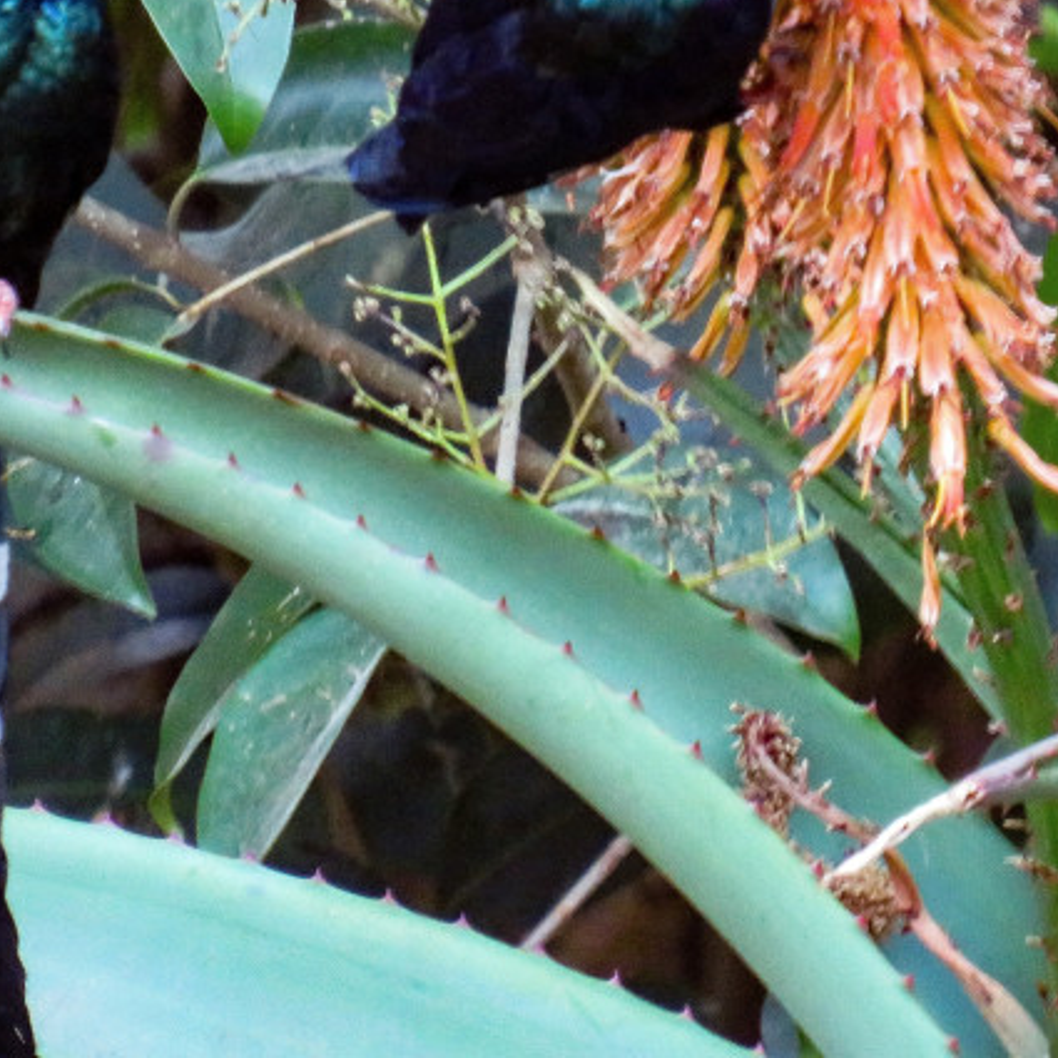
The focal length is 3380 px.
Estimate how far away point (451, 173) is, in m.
0.656
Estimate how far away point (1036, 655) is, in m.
0.609
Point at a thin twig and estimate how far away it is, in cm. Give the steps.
Pixel: (299, 327)
Opposite edges: (80, 207), (548, 466)
Size in pixels = √((548 - 80)² + (466 - 207)²) = 535 px
True size ≈ 14.4 cm
Distance from the camera = focal length × true size / size in pixels = 3380 × 14.4 / 535 = 91.0 cm
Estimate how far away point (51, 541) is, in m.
0.867
